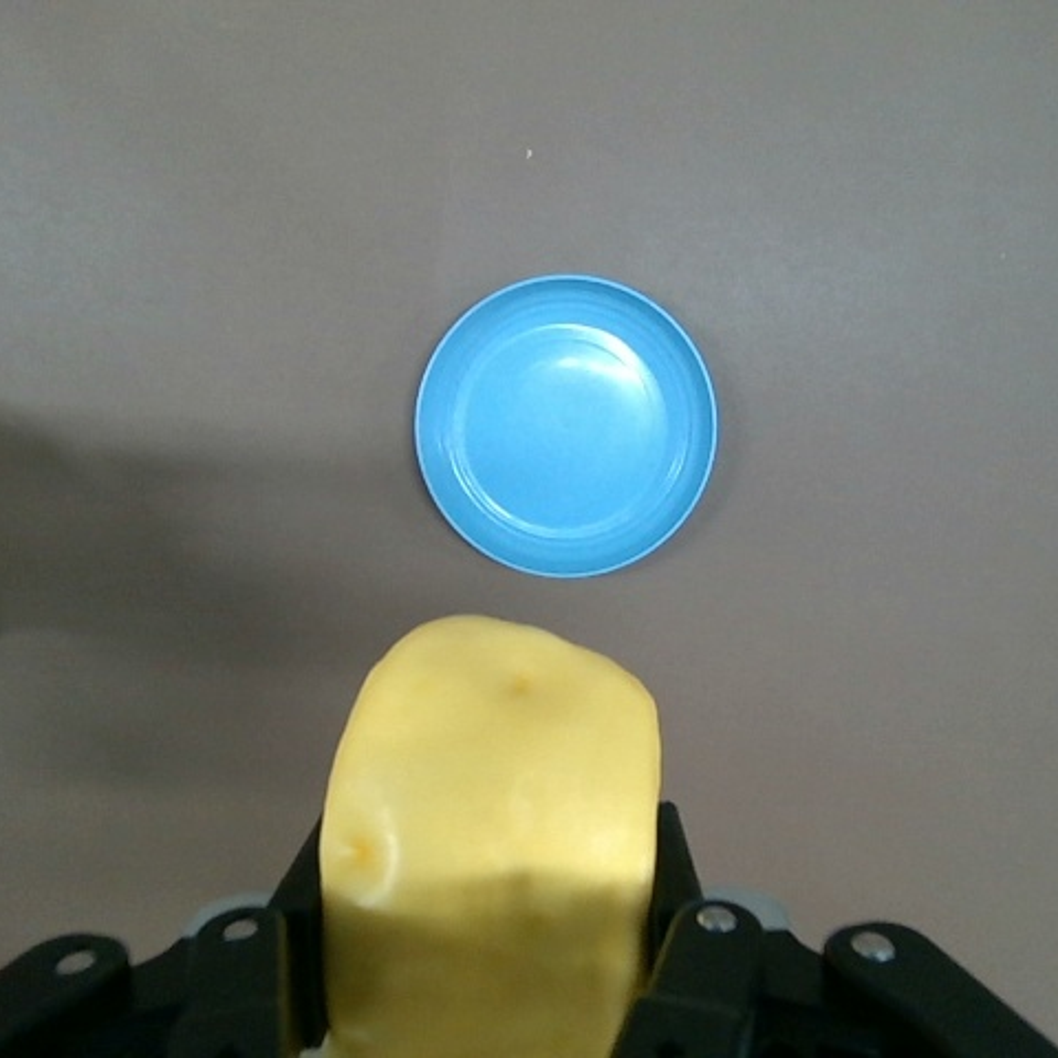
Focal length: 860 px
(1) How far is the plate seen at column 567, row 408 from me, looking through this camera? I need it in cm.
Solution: 56.9 cm.
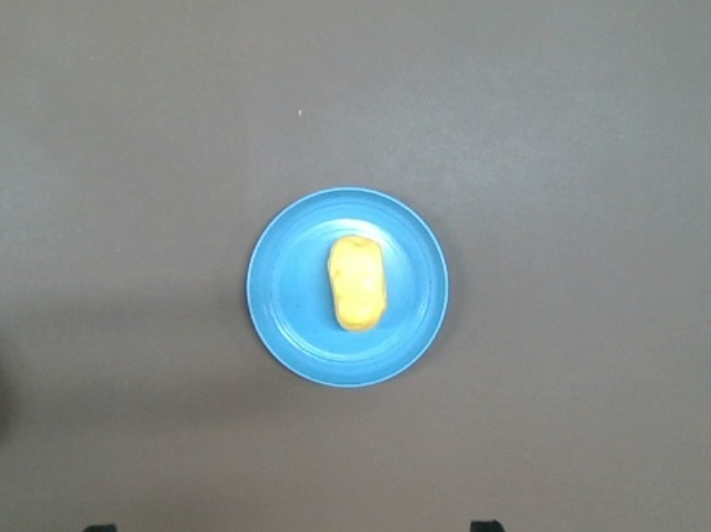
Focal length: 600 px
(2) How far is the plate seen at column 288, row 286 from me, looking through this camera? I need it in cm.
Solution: 59.9 cm.
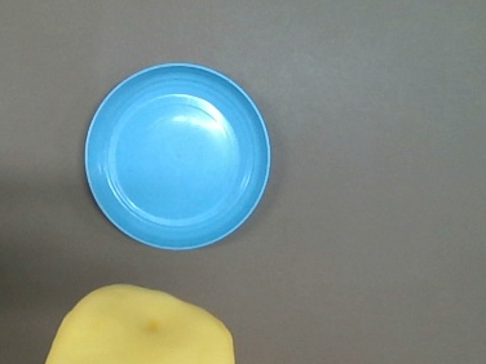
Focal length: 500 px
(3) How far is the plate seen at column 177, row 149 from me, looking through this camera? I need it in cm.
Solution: 54.4 cm.
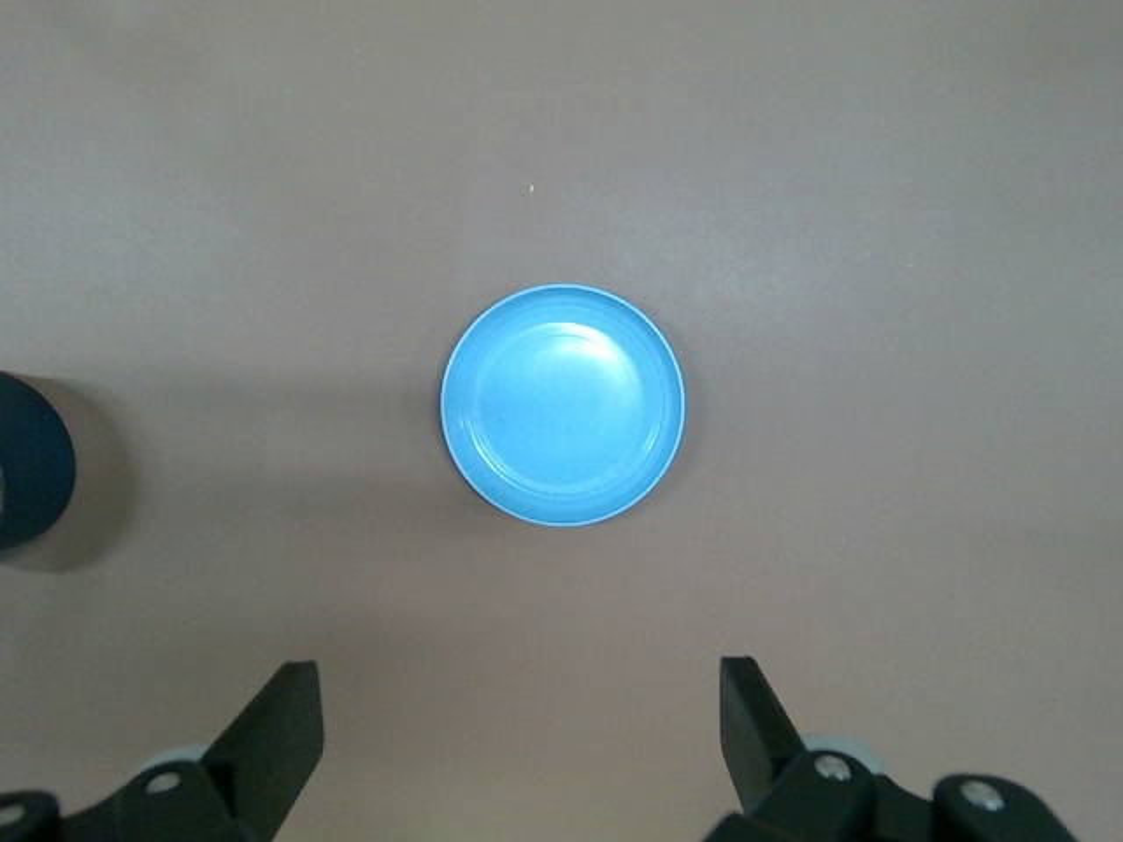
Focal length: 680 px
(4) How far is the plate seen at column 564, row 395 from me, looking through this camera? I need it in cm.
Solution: 56.4 cm.
